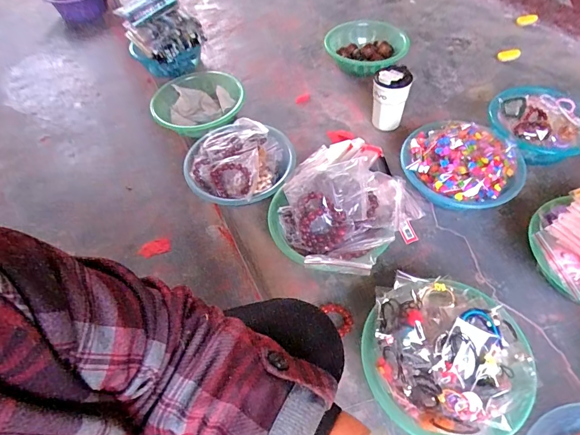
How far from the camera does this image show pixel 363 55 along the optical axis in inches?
42.89

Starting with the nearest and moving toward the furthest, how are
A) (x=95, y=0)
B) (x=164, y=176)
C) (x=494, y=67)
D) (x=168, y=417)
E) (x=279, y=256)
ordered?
(x=168, y=417) < (x=279, y=256) < (x=494, y=67) < (x=164, y=176) < (x=95, y=0)

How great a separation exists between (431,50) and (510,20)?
321 mm

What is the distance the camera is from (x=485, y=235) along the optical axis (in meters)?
0.722

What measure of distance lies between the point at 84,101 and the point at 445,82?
140.5cm

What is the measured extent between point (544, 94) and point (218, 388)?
0.955 m

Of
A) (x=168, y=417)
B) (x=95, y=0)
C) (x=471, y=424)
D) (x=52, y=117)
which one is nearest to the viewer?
(x=168, y=417)

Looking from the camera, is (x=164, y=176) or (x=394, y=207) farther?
(x=164, y=176)

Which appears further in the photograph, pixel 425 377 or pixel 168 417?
pixel 425 377

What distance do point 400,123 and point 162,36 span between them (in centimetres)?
75.0

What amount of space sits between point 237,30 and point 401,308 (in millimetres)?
1166

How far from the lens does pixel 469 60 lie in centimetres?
107.1

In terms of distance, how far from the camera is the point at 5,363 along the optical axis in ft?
0.624

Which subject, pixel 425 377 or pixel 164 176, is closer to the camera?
pixel 425 377

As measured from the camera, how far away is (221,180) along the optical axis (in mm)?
786

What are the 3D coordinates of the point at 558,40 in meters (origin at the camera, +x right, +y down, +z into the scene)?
(0.813, -0.533, 1.103)

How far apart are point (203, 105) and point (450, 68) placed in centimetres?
71.6

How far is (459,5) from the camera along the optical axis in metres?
1.251

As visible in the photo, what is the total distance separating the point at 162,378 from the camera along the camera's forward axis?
0.295 metres

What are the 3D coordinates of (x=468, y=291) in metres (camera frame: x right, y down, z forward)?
(0.289, 0.120, 0.582)

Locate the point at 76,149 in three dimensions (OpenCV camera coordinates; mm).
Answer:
(-738, -236, 1299)

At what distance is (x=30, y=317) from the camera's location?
0.659ft

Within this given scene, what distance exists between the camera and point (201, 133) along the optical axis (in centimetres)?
93.7
